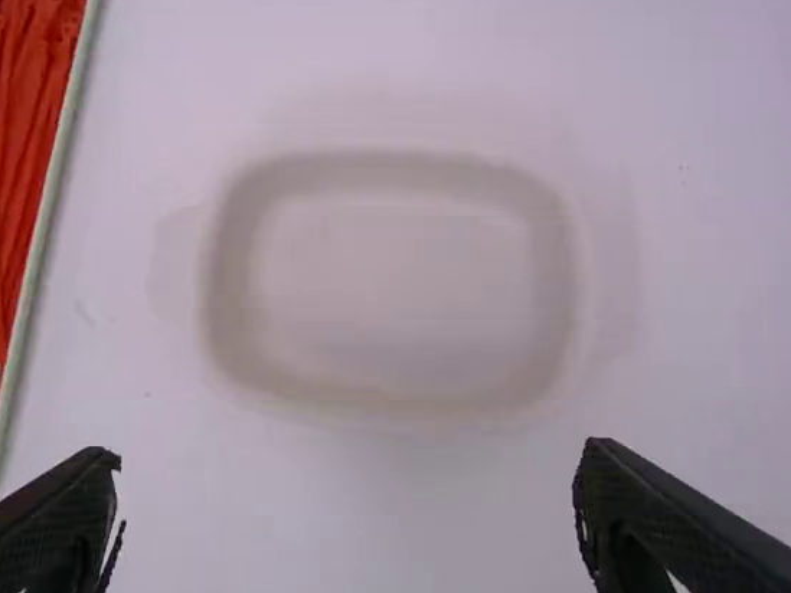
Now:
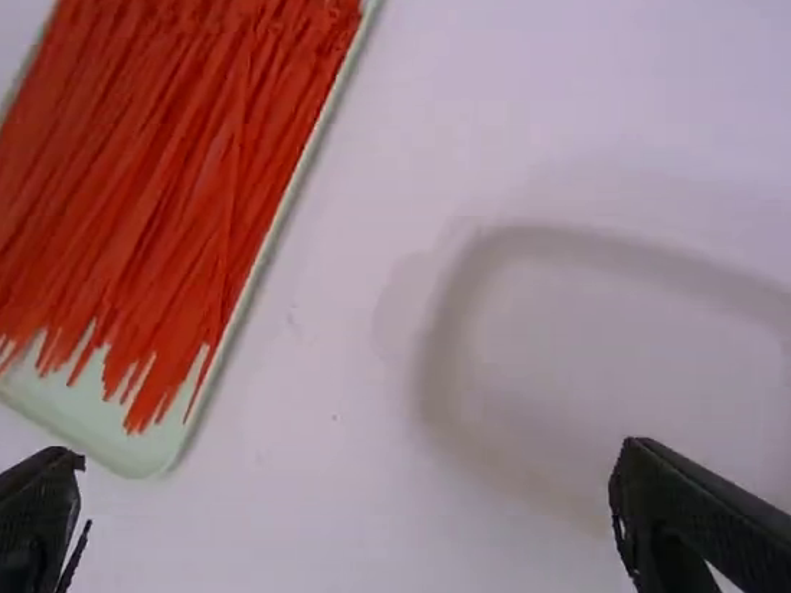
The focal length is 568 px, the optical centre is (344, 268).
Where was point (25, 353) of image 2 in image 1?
out of view
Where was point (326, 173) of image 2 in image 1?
[86, 158]
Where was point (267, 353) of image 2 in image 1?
[64, 352]
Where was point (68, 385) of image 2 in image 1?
out of view
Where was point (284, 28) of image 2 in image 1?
[7, 19]
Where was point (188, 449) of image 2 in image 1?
[0, 476]
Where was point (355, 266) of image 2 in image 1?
[135, 243]
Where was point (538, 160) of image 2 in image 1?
[285, 103]
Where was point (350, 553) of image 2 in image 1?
[192, 521]
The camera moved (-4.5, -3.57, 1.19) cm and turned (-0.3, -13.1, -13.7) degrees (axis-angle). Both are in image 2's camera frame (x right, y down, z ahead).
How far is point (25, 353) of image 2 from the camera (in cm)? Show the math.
Match in image 1: out of view, so can't triangulate
Depth ≈ 39.1 cm
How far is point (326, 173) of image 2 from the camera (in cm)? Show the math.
Match in image 1: (86, 158)
Lens distortion: small
With the camera's turn undone = (86, 158) rotated by (0.3, 13.1, 13.7) degrees = (259, 123)
Shift in x = 259 − 326 = -67 px
Pixels from centre = 259 − 344 = -85 px
Depth = (focal length × move right − pixels from centre × move ahead) / shift = (568 × (-4.5) − (-85) × 1.19) / (-67) = (-2556 − (-101.15)) / (-67) = -2454.85 / (-67) = 36.6 cm
